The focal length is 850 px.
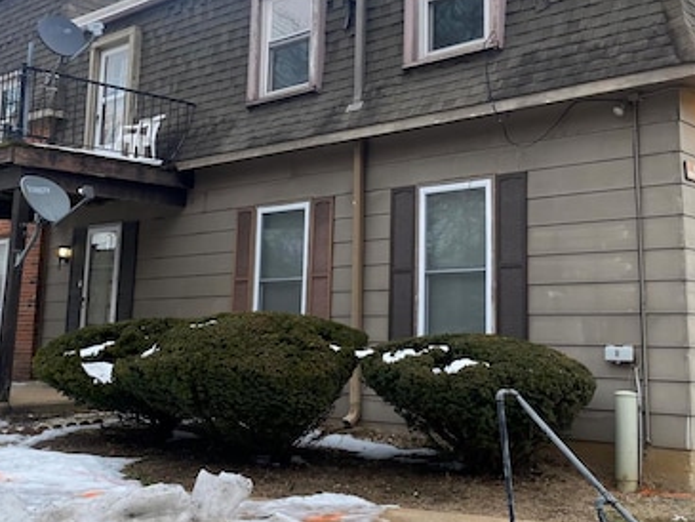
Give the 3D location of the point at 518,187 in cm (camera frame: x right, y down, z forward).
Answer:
(146, -62, 712)

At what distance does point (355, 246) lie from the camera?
27.2 ft

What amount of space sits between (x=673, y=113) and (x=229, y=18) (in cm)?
581

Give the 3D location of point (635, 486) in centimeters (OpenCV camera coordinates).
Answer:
(203, 158, 599)

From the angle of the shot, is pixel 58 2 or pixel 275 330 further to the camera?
pixel 58 2

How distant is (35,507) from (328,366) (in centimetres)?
205

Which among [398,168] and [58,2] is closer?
[398,168]

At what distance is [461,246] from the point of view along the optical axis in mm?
7575

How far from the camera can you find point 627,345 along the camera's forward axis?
631 cm

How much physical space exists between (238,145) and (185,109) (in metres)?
1.43

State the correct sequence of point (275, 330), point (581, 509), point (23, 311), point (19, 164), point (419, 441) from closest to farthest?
point (581, 509)
point (275, 330)
point (419, 441)
point (19, 164)
point (23, 311)

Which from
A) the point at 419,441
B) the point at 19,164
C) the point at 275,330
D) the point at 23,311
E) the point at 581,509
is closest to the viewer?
the point at 581,509

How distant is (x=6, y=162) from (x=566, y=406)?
20.7ft

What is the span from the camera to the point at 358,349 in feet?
21.8

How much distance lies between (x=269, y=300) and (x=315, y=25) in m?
2.99

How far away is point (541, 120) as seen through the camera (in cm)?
703

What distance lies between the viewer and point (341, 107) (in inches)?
335

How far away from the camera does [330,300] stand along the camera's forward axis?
8560 mm

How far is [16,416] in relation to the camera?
8889mm

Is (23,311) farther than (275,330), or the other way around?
(23,311)

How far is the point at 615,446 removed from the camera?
20.2ft

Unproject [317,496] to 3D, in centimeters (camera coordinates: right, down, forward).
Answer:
(-18, 149, 559)

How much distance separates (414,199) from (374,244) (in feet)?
2.12
